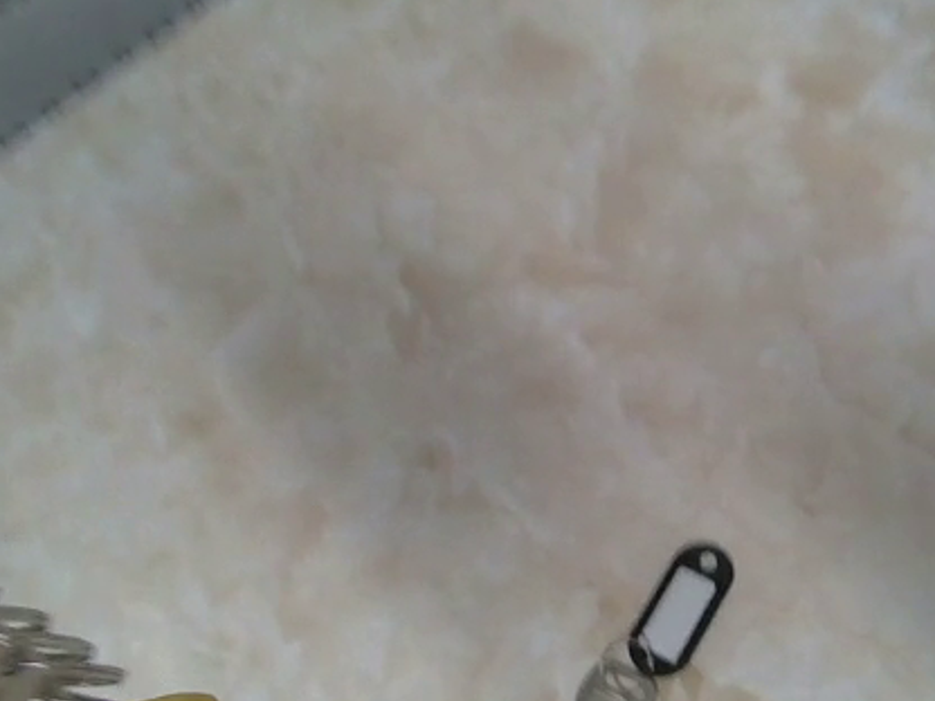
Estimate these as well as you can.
Question: Should the key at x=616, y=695 go left or right if it is to be horizontally centred in this photo?
Answer: left

Question: Does the black tag measure narrower than 52 millimetres?
Answer: yes

